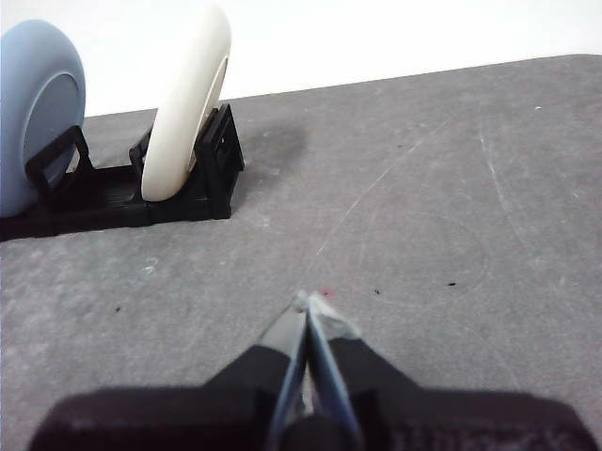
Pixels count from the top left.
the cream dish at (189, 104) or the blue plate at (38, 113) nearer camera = the cream dish
